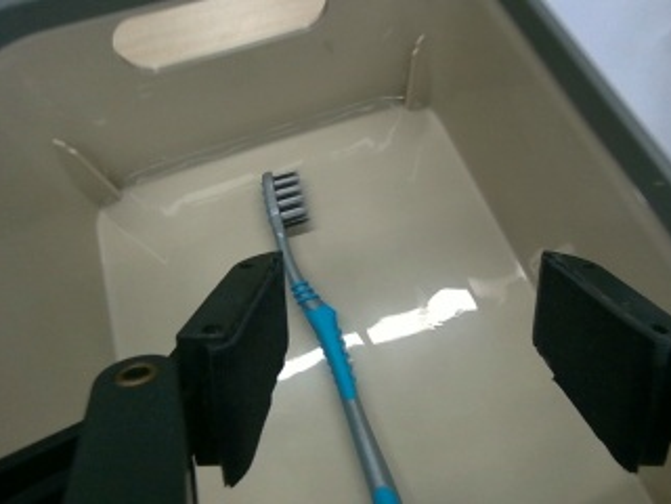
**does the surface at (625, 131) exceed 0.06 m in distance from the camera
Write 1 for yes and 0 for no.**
1

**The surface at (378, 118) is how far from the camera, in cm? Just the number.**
23.0

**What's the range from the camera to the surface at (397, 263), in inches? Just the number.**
7.9

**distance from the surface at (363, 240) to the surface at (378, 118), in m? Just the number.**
0.068

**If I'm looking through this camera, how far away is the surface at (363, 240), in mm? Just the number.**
205

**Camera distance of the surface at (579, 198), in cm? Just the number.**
14.5

